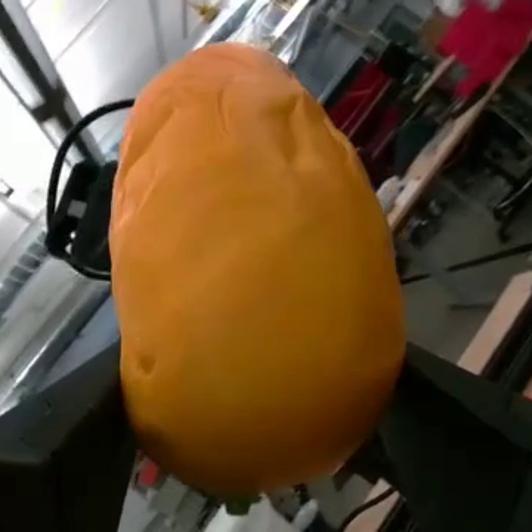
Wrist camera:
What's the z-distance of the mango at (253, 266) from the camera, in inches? 2.9 inches
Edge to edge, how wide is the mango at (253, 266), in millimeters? 48 millimeters
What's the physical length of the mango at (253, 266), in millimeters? 83 millimeters
